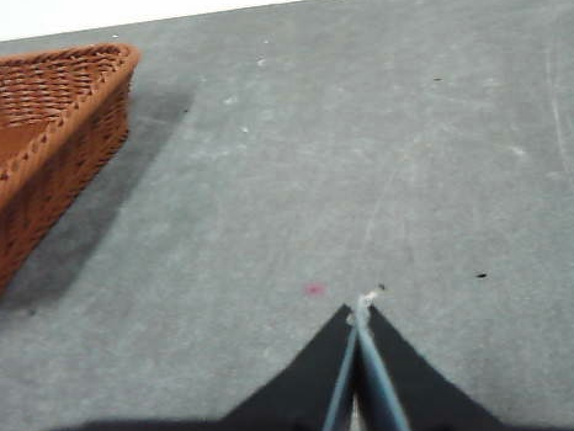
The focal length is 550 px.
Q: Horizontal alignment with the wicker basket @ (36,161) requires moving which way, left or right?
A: Left
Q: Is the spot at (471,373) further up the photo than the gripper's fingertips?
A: No
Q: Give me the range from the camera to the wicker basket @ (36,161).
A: 31.7 cm
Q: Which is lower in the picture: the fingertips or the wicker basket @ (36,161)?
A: The fingertips
